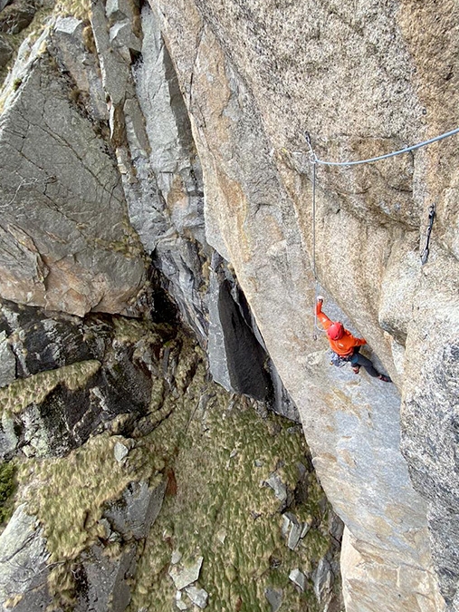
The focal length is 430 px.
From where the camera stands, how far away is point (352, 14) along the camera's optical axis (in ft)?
9.95

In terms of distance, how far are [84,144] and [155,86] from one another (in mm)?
2415

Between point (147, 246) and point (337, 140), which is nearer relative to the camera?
point (337, 140)

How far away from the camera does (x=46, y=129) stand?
9525 mm

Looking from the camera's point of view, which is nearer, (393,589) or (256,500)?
(393,589)

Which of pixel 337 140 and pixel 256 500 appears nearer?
pixel 337 140

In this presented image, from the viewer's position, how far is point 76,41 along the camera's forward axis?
30.1 ft

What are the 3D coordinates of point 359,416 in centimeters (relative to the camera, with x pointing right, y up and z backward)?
(204, -170, -664)

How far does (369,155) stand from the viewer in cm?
361

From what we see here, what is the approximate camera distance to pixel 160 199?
33.8 ft

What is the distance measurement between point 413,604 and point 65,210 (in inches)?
411

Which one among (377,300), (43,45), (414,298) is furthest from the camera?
(43,45)

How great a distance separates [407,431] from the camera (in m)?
3.38

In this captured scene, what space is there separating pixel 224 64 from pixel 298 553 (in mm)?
9939

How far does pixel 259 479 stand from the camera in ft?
34.4

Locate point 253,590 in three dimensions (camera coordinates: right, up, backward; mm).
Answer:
(564, -6190, -9714)

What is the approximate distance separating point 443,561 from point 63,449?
900cm

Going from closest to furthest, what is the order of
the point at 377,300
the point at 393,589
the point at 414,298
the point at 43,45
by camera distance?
1. the point at 414,298
2. the point at 377,300
3. the point at 393,589
4. the point at 43,45

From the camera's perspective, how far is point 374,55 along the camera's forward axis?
306cm

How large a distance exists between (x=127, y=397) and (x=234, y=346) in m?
3.28

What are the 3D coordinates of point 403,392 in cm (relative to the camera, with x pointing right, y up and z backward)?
(142, -69, -344)

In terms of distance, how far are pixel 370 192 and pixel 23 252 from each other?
866cm

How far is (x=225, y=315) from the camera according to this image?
9.91 m
